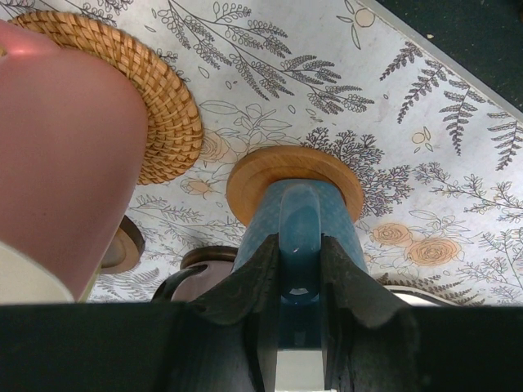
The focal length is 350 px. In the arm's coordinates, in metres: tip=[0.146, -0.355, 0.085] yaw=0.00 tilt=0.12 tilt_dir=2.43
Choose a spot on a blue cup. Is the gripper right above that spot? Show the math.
Blue cup: pixel (297, 217)
Going straight down, the gripper lands at: (305, 243)
Gap right in the picture ≈ -0.003 m
Gap up in the picture ≈ 0.019 m
Picture right, in the arm's axes = (cos(yaw), sin(yaw)) = (cos(0.00), sin(0.00)) = (1.000, 0.000)
Picture up, in the arm's axes = (-sin(yaw), cos(yaw)) = (0.000, 1.000)
Move = gap right * picture right + gap up * picture up = -0.003 * (1.000, 0.000) + 0.019 * (0.000, 1.000) = (-0.003, 0.019) m
New position = tip + move = (0.146, -0.355) + (-0.003, 0.019) = (0.143, -0.336) m
Distance to move = sqrt((-0.003)^2 + 0.019^2) = 0.019 m
Lined up (within 0.02 m)? 0.019 < 0.02, so yes
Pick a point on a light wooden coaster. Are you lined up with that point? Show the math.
Light wooden coaster: pixel (294, 172)
Going straight down, the gripper lands at: (305, 243)
Gap right in the picture ≈ -0.014 m
Gap up in the picture ≈ -0.021 m (measured parallel to the ground, though from here the point appears above the landing spot)
Picture right, in the arm's axes = (cos(yaw), sin(yaw)) = (cos(0.00), sin(0.00)) = (1.000, 0.000)
Picture up, in the arm's axes = (-sin(yaw), cos(yaw)) = (0.000, 1.000)
Move = gap right * picture right + gap up * picture up = -0.014 * (1.000, 0.000) + (-0.021) * (0.000, 1.000) = (-0.014, -0.021) m
New position = tip + move = (0.146, -0.355) + (-0.014, -0.021) = (0.132, -0.376) m
Distance to move = sqrt((-0.014)^2 + (-0.021)^2) = 0.025 m
Lined up (within 0.02 m)? 0.025 >= 0.02, so no
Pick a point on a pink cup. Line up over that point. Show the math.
Pink cup: pixel (36, 163)
Going straight down, the gripper lands at: (305, 243)
Gap right in the picture ≈ -0.086 m
Gap up in the picture ≈ 0.047 m
Picture right, in the arm's axes = (cos(yaw), sin(yaw)) = (cos(0.00), sin(0.00)) = (1.000, 0.000)
Picture up, in the arm's axes = (-sin(yaw), cos(yaw)) = (0.000, 1.000)
Move = gap right * picture right + gap up * picture up = -0.086 * (1.000, 0.000) + 0.047 * (0.000, 1.000) = (-0.086, 0.047) m
New position = tip + move = (0.146, -0.355) + (-0.086, 0.047) = (0.060, -0.308) m
Distance to move = sqrt((-0.086)^2 + 0.047^2) = 0.098 m
Lined up before the move (within 0.02 m)? 0.098 >= 0.02, so no
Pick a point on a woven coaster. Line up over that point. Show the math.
Woven coaster: pixel (163, 106)
Going straight down, the gripper lands at: (305, 243)
Gap right in the picture ≈ -0.081 m
Gap up in the picture ≈ 0.023 m
Picture right, in the arm's axes = (cos(yaw), sin(yaw)) = (cos(0.00), sin(0.00)) = (1.000, 0.000)
Picture up, in the arm's axes = (-sin(yaw), cos(yaw)) = (0.000, 1.000)
Move = gap right * picture right + gap up * picture up = -0.081 * (1.000, 0.000) + 0.023 * (0.000, 1.000) = (-0.081, 0.023) m
New position = tip + move = (0.146, -0.355) + (-0.081, 0.023) = (0.065, -0.332) m
Distance to move = sqrt((-0.081)^2 + 0.023^2) = 0.084 m
Lined up before the move (within 0.02 m)? 0.084 >= 0.02, so no
